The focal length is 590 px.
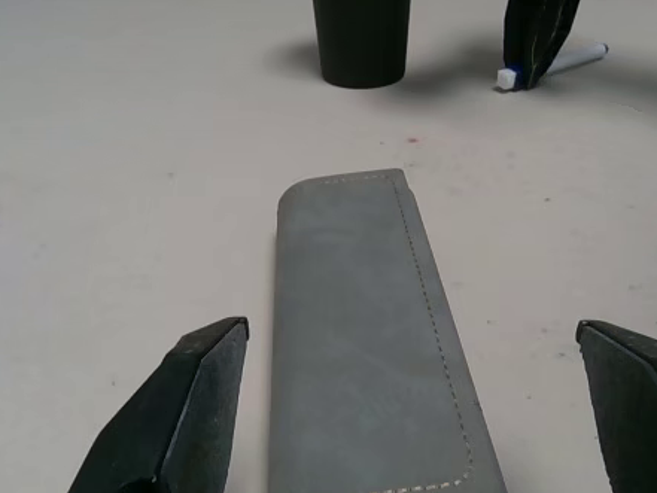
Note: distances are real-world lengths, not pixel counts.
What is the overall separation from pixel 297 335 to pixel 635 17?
1.594 feet

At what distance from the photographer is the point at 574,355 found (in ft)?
0.64

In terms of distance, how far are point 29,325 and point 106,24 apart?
42.9 centimetres

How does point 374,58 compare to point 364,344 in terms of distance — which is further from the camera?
point 374,58

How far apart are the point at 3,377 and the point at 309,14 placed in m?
0.46

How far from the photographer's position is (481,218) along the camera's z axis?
0.878ft

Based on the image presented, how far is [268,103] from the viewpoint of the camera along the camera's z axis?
1.284ft

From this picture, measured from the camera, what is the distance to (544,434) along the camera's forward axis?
17.1 cm

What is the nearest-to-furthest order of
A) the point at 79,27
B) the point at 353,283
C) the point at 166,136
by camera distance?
the point at 353,283
the point at 166,136
the point at 79,27

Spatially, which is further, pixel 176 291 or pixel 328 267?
pixel 176 291

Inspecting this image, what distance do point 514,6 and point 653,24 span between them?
0.658ft

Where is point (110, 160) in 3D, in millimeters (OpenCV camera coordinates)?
(-123, -49, 339)

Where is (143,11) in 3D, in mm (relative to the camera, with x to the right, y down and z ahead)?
(-185, -238, 605)

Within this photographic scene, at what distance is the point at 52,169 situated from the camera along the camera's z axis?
33.4cm

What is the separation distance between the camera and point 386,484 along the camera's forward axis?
135mm

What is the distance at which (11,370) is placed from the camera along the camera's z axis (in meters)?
0.21

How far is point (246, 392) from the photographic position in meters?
0.19
